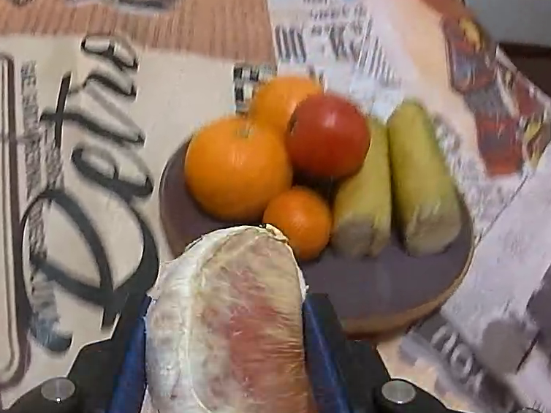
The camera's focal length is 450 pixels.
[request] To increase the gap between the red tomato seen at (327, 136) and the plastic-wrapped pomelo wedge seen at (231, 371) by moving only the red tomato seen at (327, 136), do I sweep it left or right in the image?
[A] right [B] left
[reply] [A]
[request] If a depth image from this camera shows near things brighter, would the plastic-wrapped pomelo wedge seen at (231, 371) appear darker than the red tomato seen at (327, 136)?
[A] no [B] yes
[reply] [A]
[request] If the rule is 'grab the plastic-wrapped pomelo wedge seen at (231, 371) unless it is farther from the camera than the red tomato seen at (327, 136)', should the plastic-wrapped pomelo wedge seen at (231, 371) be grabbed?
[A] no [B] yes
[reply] [B]
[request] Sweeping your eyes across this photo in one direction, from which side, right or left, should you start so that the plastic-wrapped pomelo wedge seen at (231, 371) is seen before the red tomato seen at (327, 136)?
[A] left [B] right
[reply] [A]
